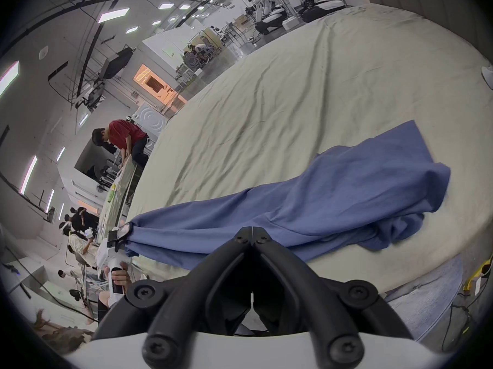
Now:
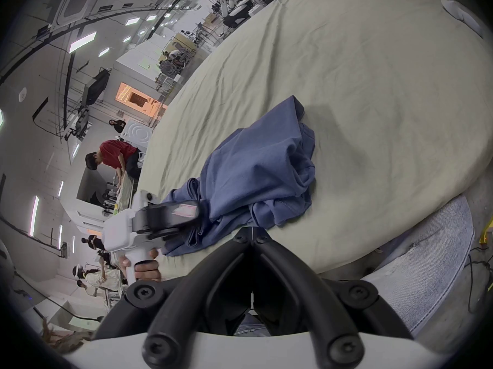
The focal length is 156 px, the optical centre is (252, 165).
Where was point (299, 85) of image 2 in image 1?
[354, 130]
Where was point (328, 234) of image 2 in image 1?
[361, 276]
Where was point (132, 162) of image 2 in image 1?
[139, 147]
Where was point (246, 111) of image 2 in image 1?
[293, 140]
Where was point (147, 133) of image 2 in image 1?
[159, 120]
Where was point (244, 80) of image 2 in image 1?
[290, 102]
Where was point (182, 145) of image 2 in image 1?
[206, 150]
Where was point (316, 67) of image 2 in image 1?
[370, 116]
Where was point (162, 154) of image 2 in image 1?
[178, 152]
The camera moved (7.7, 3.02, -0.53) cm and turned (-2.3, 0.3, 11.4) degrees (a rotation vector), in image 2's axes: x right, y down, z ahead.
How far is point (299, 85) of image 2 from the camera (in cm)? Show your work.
Match in image 1: (354, 130)
Lens distortion: too large to triangulate
Depth by eye ≈ 22.7 cm
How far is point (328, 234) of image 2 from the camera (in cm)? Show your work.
Match in image 1: (361, 276)
Lens distortion: too large to triangulate
Depth by eye ≈ 13.3 cm
